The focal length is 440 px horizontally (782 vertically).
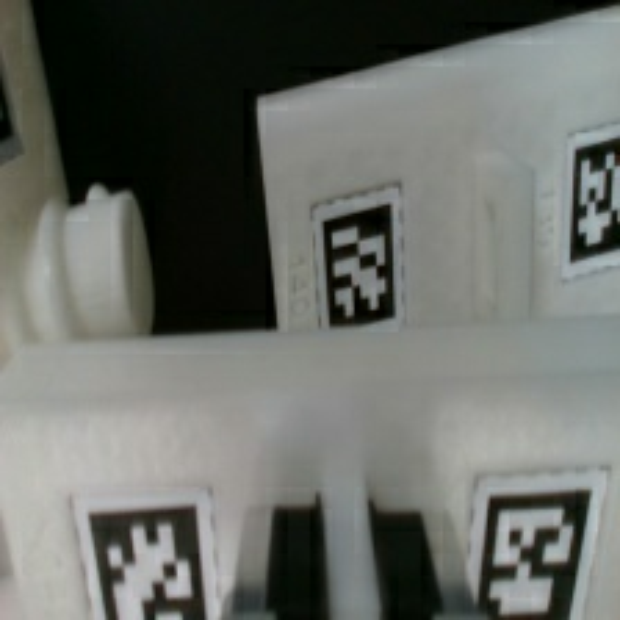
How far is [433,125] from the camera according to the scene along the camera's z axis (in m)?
0.122

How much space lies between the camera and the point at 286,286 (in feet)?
0.410

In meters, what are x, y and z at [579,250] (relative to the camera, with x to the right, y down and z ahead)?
(0.081, -0.009, 0.134)

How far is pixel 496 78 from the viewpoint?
122mm

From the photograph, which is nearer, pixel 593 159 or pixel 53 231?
pixel 53 231

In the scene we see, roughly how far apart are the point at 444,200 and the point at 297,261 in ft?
0.142

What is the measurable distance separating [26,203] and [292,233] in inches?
2.53

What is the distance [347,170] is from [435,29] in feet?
0.118

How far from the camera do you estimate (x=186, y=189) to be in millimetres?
128

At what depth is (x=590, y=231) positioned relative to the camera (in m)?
0.133

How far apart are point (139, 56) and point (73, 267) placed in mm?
44

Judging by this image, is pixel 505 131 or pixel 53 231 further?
pixel 505 131

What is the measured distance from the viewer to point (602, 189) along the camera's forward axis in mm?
131

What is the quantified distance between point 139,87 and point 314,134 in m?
0.049

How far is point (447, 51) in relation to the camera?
123 millimetres

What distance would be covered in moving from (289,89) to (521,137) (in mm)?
67

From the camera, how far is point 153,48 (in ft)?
0.393

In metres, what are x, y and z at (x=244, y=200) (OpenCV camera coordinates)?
(-0.021, -0.018, 0.131)

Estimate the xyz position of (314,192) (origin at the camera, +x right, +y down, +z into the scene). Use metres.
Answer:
(0.000, -0.018, 0.121)

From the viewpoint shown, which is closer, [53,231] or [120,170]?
[53,231]

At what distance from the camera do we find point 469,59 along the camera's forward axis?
12.1cm
